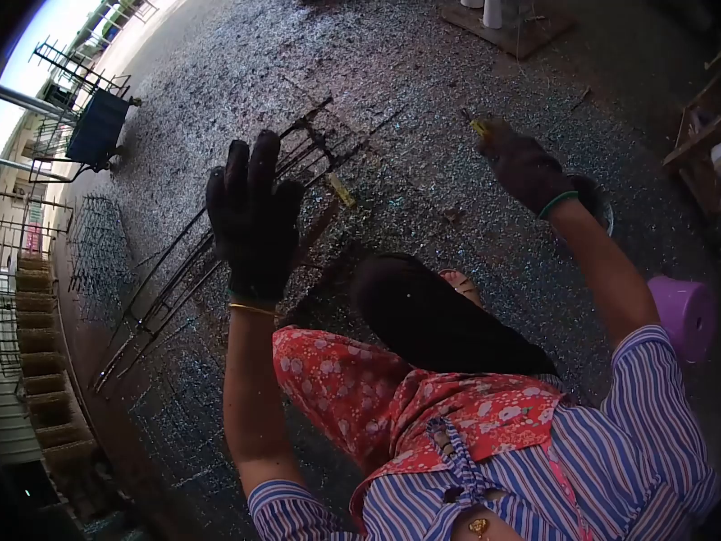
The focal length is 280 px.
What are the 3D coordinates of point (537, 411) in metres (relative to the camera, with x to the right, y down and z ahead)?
(0.151, 0.122, 0.179)

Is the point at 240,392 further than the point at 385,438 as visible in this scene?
No

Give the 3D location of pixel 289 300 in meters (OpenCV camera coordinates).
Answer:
(-0.236, 0.100, 0.892)

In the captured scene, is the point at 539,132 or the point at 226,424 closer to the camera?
the point at 226,424

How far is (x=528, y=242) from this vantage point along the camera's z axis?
0.691m

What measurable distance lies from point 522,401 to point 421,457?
108mm

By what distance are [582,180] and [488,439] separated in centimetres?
76.9

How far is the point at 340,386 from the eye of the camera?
414 millimetres

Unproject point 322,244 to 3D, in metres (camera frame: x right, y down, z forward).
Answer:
(-0.120, -0.083, 0.869)

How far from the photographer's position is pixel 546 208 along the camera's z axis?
0.242 meters

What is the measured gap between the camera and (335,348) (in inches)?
17.66

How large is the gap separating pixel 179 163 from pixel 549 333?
1.773 m

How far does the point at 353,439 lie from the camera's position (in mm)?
376

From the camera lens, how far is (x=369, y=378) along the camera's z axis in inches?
17.73

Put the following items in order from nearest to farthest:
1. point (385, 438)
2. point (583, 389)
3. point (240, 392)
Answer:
1. point (240, 392)
2. point (385, 438)
3. point (583, 389)

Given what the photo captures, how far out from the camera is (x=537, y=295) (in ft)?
2.214

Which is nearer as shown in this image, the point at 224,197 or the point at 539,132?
the point at 224,197

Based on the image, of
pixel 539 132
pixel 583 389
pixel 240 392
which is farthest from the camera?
pixel 539 132

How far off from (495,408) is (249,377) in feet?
0.824

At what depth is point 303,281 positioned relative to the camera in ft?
2.831

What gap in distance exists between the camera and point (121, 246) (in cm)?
123.2

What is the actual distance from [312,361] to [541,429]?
355mm

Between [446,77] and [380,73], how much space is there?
0.815 feet
